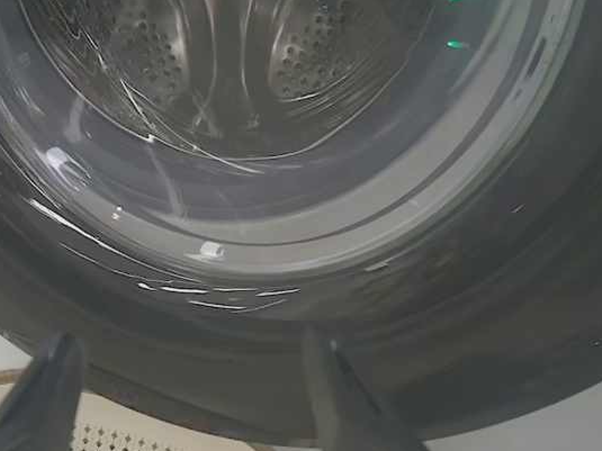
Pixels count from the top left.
Less than 600 millimeters between the lens and the surface at 272,113? Yes.
Is the surface at 163,438 further back in the scene than the surface at 285,192? Yes.
What's the camera depth reading for the surface at 234,8, in millimetres? Tell me briefly. 352 millimeters.
Give the depth of the surface at 319,10 relative to the camera. (in millimetres) Tell me briefly. The depth is 355 millimeters.
I'd like the distance from the camera to the surface at 246,66. (in millimetres) Tell me briefly. 371 millimeters.
